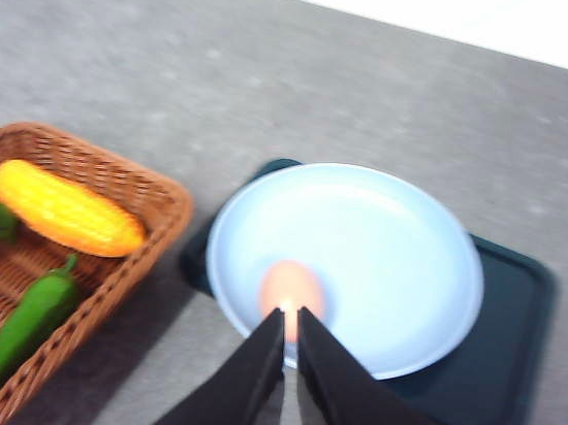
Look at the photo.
Along the viewing direction, how far away is the spot at pixel (242, 364)?
A: 55mm
B: 91mm
-> B
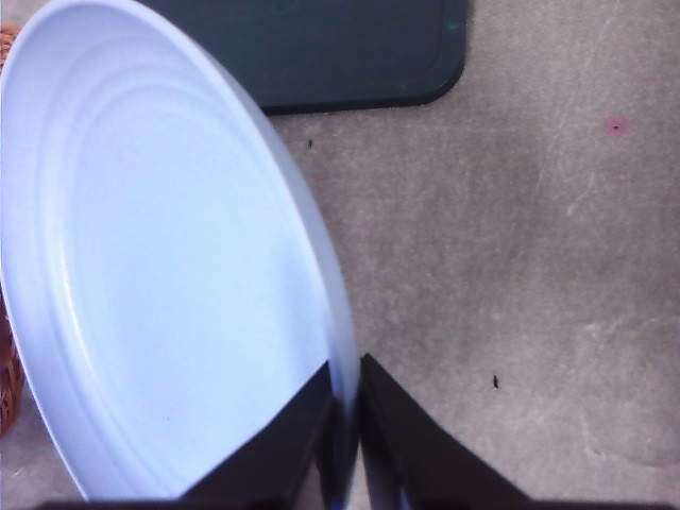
Along the viewing direction, how far away is the spot at pixel (420, 286)?
A: 398mm
B: 244mm
C: 651mm
-> B
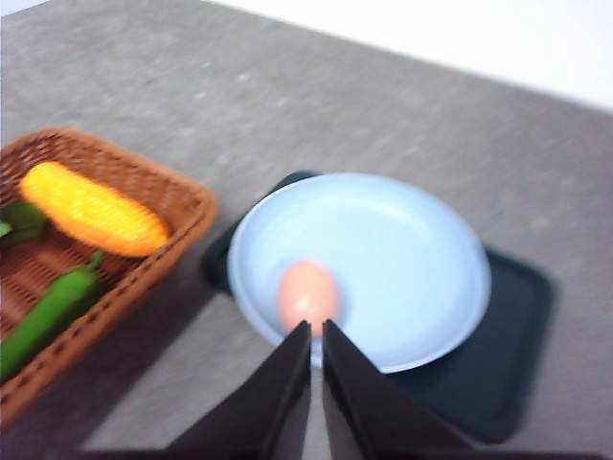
Along the viewing direction, how far away is the spot at pixel (445, 159)?
A: 1418mm
B: 697mm
C: 994mm
D: 488mm
-> D
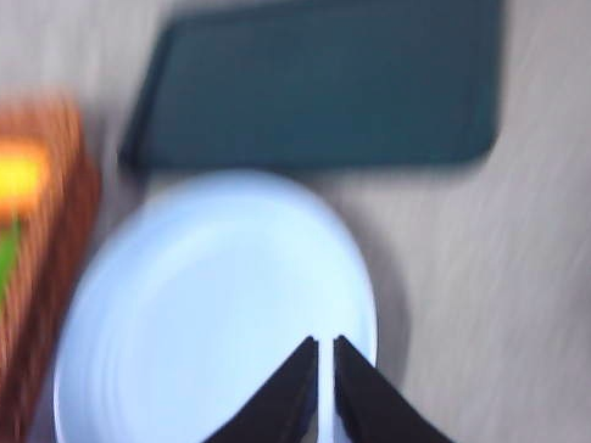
Along the viewing direction, how far away is the spot at pixel (314, 346)?
A: 256mm
B: 119mm
-> B
